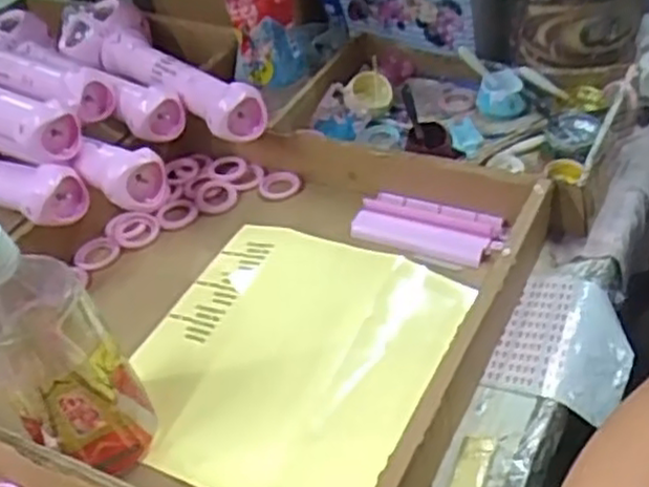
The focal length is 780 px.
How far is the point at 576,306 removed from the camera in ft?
1.831

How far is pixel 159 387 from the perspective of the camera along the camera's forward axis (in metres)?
0.552

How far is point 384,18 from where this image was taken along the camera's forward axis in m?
0.802

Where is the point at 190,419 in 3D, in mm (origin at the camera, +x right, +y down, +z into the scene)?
(-88, 116, 523)

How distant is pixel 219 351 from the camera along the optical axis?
55.8 cm

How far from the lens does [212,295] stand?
1.954 ft

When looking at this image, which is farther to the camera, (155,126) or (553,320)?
(155,126)

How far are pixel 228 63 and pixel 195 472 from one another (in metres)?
0.480

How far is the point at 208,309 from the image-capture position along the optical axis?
0.587m

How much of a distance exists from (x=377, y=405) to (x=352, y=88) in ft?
1.197

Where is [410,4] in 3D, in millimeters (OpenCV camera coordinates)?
(88, -244, 780)

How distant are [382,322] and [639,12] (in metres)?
0.430

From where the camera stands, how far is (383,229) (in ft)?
2.088

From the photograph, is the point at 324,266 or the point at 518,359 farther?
the point at 324,266

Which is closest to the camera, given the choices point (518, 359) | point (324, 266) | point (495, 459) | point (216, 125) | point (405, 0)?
point (495, 459)

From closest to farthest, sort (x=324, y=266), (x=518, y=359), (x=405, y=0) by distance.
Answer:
(x=518, y=359), (x=324, y=266), (x=405, y=0)

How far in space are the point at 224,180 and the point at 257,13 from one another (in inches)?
6.17

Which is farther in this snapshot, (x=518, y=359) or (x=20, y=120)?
(x=20, y=120)

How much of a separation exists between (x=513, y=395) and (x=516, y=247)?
0.100 meters

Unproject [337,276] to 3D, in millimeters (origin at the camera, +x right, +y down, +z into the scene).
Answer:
(9, 24, 579)

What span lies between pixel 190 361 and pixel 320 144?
0.789 feet

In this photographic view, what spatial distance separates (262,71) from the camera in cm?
75.3

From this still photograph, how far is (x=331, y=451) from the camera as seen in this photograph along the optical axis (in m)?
0.489
